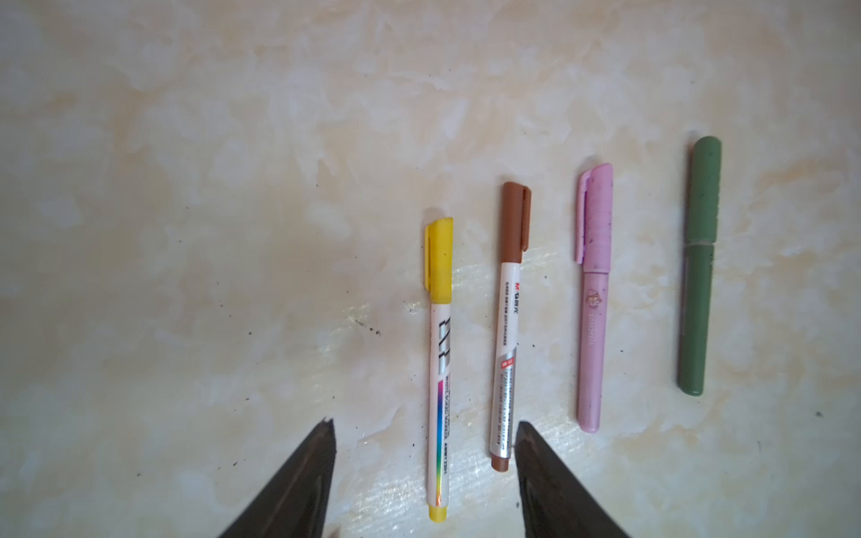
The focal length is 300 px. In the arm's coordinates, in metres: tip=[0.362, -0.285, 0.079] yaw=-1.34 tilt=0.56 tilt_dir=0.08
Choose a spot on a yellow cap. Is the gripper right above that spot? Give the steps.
Yellow cap: at (441, 261)
Going straight down, the gripper lands at: (408, 377)
Gap right in the picture ≈ 0.016 m
Gap up in the picture ≈ 0.057 m
Picture right, in the arm's axes = (cos(yaw), sin(yaw)) = (cos(-1.34), sin(-1.34)) = (0.229, -0.973)
Picture up, in the arm's axes = (-sin(yaw), cos(yaw)) = (0.973, 0.229)
Move = gap right × picture right + gap up × picture up = 0.016 × (0.229, -0.973) + 0.057 × (0.973, 0.229) = (0.059, -0.003) m
Goal = tip + move = (0.362, -0.285) + (0.059, -0.003) = (0.421, -0.288) m
Distance to move = √(0.059² + (-0.003)²) = 0.059 m
Lined up (within 0.02 m)? 0.059 ≥ 0.02, so no
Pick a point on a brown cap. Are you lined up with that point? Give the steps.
Brown cap: at (513, 223)
Going straight down, the gripper lands at: (408, 377)
Gap right in the picture ≈ 0.056 m
Gap up in the picture ≈ 0.076 m
Picture right, in the arm's axes = (cos(yaw), sin(yaw)) = (cos(-1.34), sin(-1.34)) = (0.229, -0.973)
Picture up, in the arm's axes = (-sin(yaw), cos(yaw)) = (0.973, 0.229)
Move = gap right × picture right + gap up × picture up = 0.056 × (0.229, -0.973) + 0.076 × (0.973, 0.229) = (0.087, -0.037) m
Goal = tip + move = (0.362, -0.285) + (0.087, -0.037) = (0.449, -0.322) m
Distance to move = √(0.087² + (-0.037)²) = 0.095 m
Lined up (within 0.02 m)? 0.095 ≥ 0.02, so no
